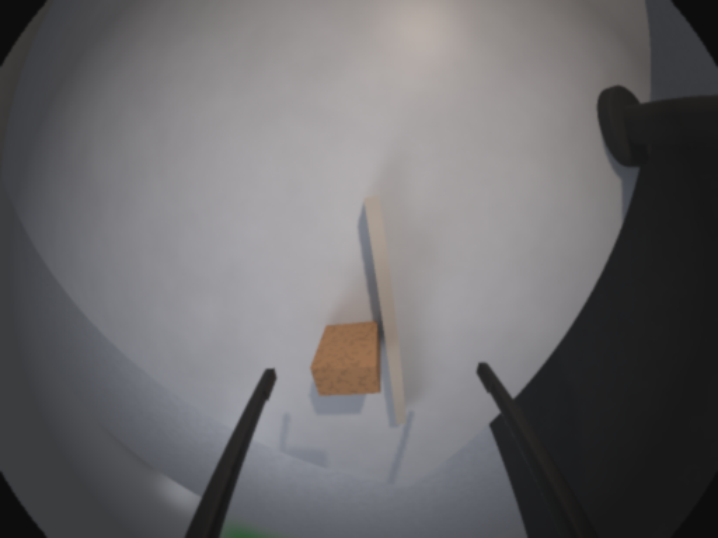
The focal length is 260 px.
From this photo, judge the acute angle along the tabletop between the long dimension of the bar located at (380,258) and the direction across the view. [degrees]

81

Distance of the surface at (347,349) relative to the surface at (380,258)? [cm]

7.1

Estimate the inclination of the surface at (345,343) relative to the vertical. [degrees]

0

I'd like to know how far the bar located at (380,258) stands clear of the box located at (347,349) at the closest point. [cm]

0.6

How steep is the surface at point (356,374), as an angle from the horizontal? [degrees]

1

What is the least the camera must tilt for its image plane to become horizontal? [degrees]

17

